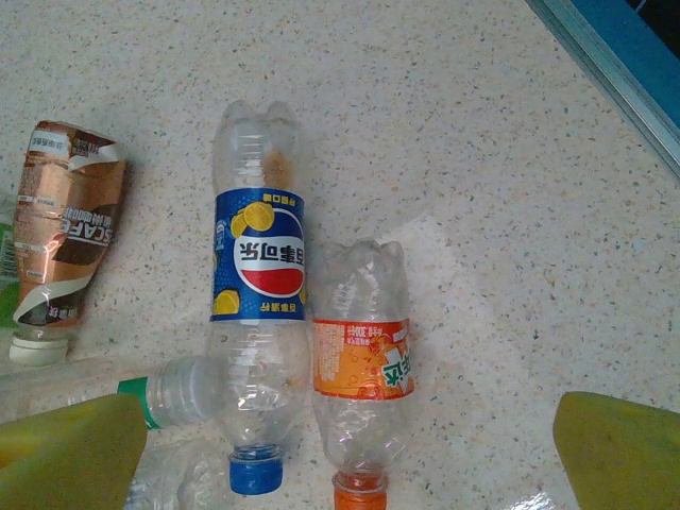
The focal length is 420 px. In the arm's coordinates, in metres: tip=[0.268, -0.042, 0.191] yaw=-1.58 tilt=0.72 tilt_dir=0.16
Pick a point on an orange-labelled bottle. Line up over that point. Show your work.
Orange-labelled bottle: pixel (361, 372)
Going straight down, the gripper lands at: (382, 385)
Error right in the picture: about -0.011 m
Error up in the picture: about 0.007 m
Picture right, in the arm's axes = (cos(yaw), sin(yaw)) = (cos(-1.58), sin(-1.58)) = (-0.009, -1.000)
Picture up, in the arm's axes = (-sin(yaw), cos(yaw)) = (1.000, -0.009)
Move = error right * picture right + error up * picture up = -0.011 * (-0.009, -1.000) + 0.007 * (1.000, -0.009) = (0.007, 0.011) m
Target = tip + move = (0.268, -0.042) + (0.007, 0.011) = (0.275, -0.031) m
Length of the move = sqrt(0.007^2 + 0.011^2) = 0.013 m
Lined up before the move (within 0.02 m)? 0.013 < 0.02, so yes
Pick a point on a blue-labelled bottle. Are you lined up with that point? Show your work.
Blue-labelled bottle: pixel (255, 308)
Going straight down, the gripper lands at: (382, 385)
Error right in the picture: about -0.069 m
Error up in the picture: about 0.041 m
Picture right, in the arm's axes = (cos(yaw), sin(yaw)) = (cos(-1.58), sin(-1.58)) = (-0.009, -1.000)
Picture up, in the arm's axes = (-sin(yaw), cos(yaw)) = (1.000, -0.009)
Move = error right * picture right + error up * picture up = -0.069 * (-0.009, -1.000) + 0.041 * (1.000, -0.009) = (0.042, 0.069) m
Target = tip + move = (0.268, -0.042) + (0.042, 0.069) = (0.310, 0.027) m
Length of the move = sqrt(0.042^2 + 0.069^2) = 0.081 m
Lined up (within 0.02 m)? 0.081 >= 0.02, so no
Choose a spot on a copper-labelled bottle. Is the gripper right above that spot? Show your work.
Copper-labelled bottle: pixel (64, 239)
Going straight down, the gripper lands at: (382, 385)
Error right in the picture: about -0.208 m
Error up in the picture: about 0.092 m
Picture right, in the arm's axes = (cos(yaw), sin(yaw)) = (cos(-1.58), sin(-1.58)) = (-0.009, -1.000)
Picture up, in the arm's axes = (-sin(yaw), cos(yaw)) = (1.000, -0.009)
Move = error right * picture right + error up * picture up = -0.208 * (-0.009, -1.000) + 0.092 * (1.000, -0.009) = (0.094, 0.207) m
Target = tip + move = (0.268, -0.042) + (0.094, 0.207) = (0.362, 0.165) m
Length of the move = sqrt(0.094^2 + 0.207^2) = 0.227 m
Lined up (within 0.02 m)? 0.227 >= 0.02, so no
